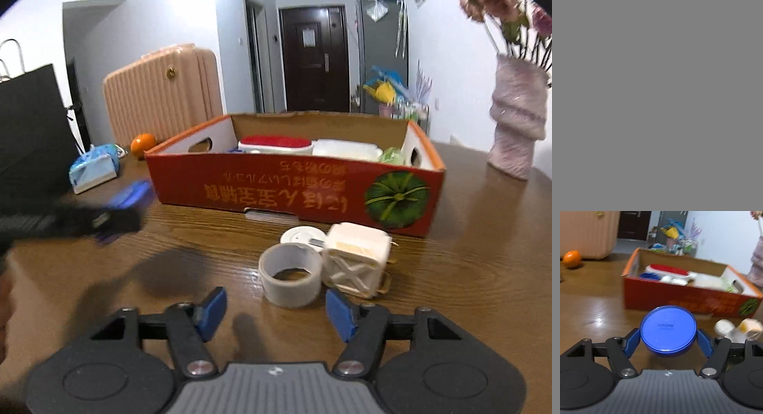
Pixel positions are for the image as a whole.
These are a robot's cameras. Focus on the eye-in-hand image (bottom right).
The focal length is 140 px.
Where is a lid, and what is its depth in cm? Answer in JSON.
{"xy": [668, 331], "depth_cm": 14.0}
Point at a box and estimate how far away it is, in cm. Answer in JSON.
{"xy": [688, 295], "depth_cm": 26.3}
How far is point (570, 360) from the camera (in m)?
0.055
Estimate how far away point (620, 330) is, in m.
0.222
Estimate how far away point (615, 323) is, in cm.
23.2
